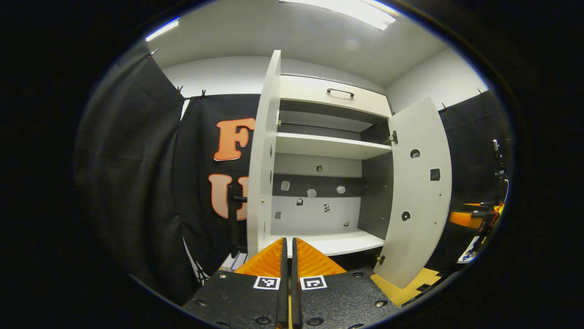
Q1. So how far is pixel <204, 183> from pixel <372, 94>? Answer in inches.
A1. ~22.2 inches

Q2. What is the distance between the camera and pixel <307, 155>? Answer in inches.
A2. ~14.7 inches

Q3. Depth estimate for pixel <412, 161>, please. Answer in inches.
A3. ~7.6 inches

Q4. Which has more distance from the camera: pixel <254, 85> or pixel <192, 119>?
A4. pixel <254, 85>

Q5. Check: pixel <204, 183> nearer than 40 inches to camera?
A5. yep

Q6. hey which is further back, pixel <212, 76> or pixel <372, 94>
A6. pixel <212, 76>

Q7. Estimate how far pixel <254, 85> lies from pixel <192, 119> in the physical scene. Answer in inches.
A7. ~18.2 inches

